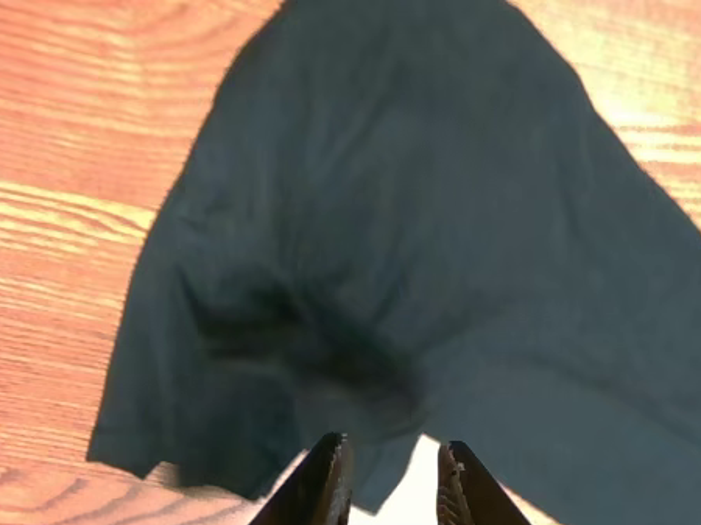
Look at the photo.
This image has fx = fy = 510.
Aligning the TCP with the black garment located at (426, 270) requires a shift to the right.
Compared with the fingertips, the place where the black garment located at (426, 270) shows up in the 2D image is higher.
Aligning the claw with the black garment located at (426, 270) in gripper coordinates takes 1.7 cm to the right and 5.7 cm down.
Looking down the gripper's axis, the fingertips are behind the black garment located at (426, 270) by 21.0 cm.
